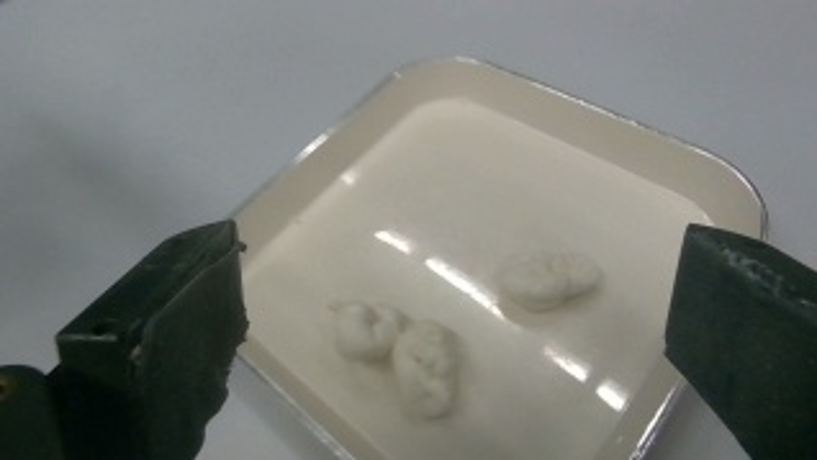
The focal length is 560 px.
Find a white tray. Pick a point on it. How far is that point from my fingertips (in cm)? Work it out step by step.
Where the fingertips would meet: at (444, 258), depth ≈ 11.2 cm
White tray: at (474, 168), depth ≈ 22.3 cm
Ahead = object depth − fingertip depth = 22.3 − 11.2 = 11.1 cm
Right of the fingertips ≈ 2.1 cm
Down from the fingertips ≈ -2.9 cm
Total distance = √(ahead² + right² + down²) = √(11.1² + 2.1² + (-2.9)²) = 11.7 cm
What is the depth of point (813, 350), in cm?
7.0
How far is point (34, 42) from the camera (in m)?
0.34
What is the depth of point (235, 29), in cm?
31.2
